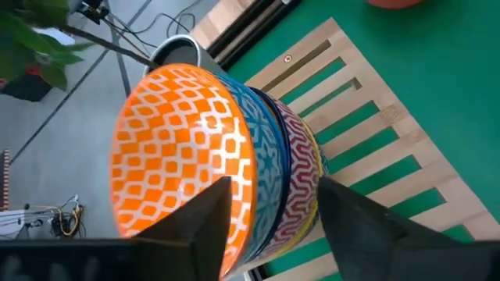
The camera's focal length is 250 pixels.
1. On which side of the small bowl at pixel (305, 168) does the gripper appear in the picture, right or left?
left
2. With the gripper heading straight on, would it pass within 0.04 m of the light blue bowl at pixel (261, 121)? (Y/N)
Y
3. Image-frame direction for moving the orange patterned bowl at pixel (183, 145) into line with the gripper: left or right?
right
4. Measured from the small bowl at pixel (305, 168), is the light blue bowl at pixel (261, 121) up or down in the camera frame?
up
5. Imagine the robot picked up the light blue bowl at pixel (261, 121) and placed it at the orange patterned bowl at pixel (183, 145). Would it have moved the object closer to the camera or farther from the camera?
farther
